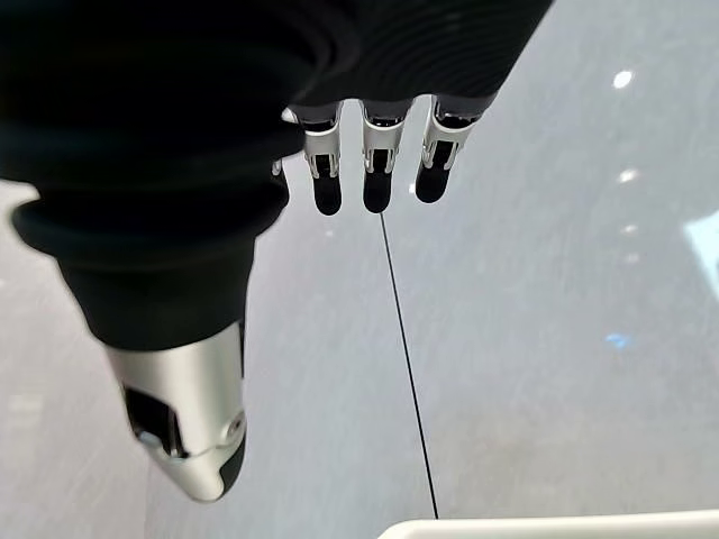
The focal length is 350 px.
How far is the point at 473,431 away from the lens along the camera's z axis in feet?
1.88

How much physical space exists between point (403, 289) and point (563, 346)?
0.28m

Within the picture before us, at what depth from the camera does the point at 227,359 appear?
0.07 meters

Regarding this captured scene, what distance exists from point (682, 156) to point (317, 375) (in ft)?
2.34

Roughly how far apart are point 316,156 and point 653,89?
2.203 feet

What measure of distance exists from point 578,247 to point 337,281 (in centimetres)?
45.7

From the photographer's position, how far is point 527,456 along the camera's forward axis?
524 millimetres

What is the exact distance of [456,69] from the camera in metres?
0.08

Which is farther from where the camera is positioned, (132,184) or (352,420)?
(352,420)

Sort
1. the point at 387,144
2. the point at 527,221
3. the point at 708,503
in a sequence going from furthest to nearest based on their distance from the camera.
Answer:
the point at 527,221, the point at 708,503, the point at 387,144

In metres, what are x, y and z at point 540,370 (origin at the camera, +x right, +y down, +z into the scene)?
(0.304, 0.127, 0.544)

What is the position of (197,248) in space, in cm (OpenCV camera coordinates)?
(-2.2, -0.6, 5.3)

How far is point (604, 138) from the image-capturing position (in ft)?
1.85

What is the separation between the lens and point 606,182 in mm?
549

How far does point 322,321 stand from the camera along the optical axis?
31.38 inches

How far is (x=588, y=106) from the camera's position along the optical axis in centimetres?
59.0

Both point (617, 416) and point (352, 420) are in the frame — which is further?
point (352, 420)

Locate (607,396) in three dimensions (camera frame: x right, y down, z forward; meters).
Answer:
(0.368, 0.153, 0.492)

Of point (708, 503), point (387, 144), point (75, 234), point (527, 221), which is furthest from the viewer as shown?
point (527, 221)

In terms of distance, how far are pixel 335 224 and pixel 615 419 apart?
2.107ft

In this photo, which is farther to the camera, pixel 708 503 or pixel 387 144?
pixel 708 503

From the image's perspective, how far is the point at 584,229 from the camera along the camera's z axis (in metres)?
0.55

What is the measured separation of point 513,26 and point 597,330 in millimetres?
569
